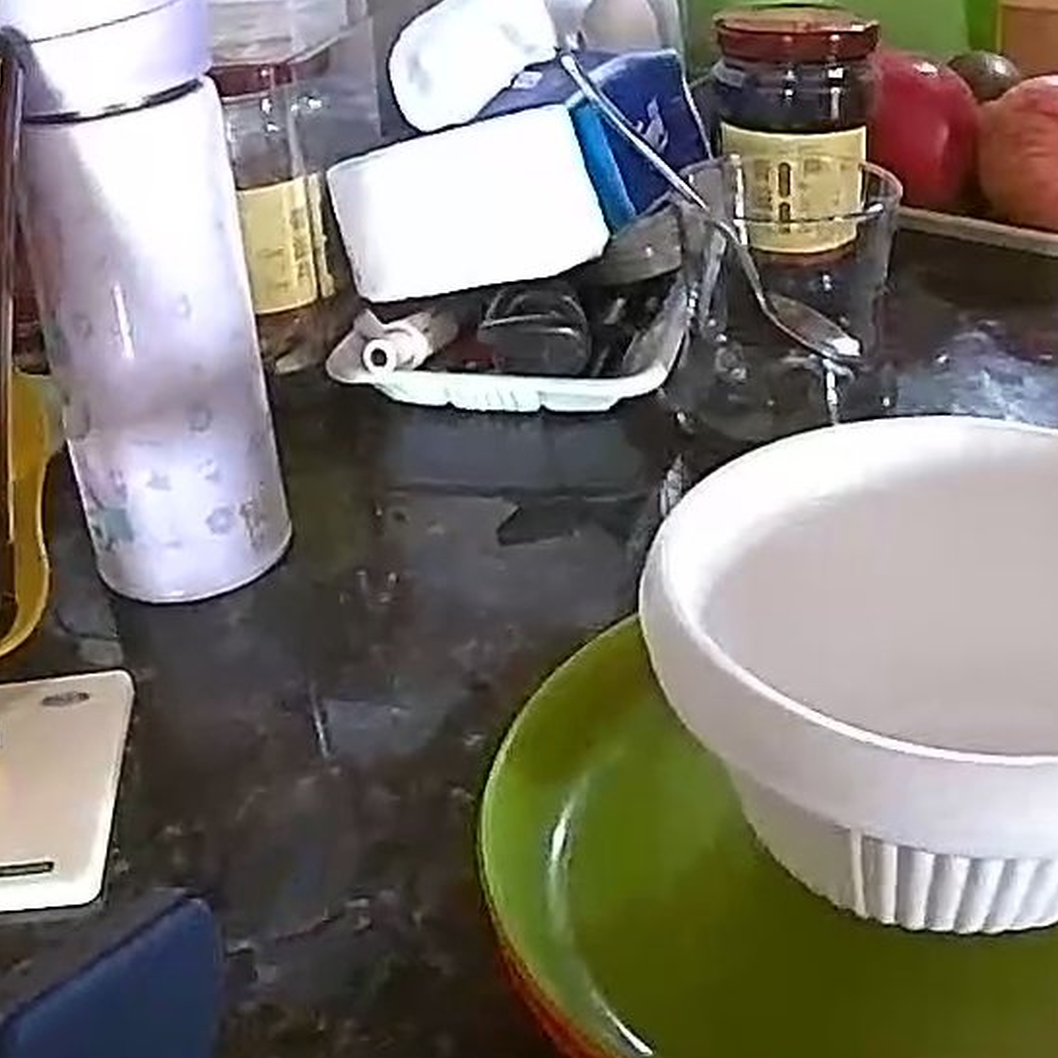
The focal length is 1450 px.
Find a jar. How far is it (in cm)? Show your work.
Pixel: (793, 84)
Edges: (711, 123), (866, 133)
Apparent span = √((866 - 711)² + (133 - 123)²) = 155 px
Physical span ≈ 5.9 cm
Depth = focal length × physical span / apparent span = 1450 × 5.9 / 155 = 55.2 cm
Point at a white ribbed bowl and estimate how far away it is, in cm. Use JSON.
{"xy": [975, 662], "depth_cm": 30.9}
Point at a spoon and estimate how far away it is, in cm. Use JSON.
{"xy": [814, 330], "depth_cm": 50.2}
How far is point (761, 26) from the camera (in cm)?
51.4
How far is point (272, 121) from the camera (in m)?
0.496
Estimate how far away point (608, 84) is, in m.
0.546
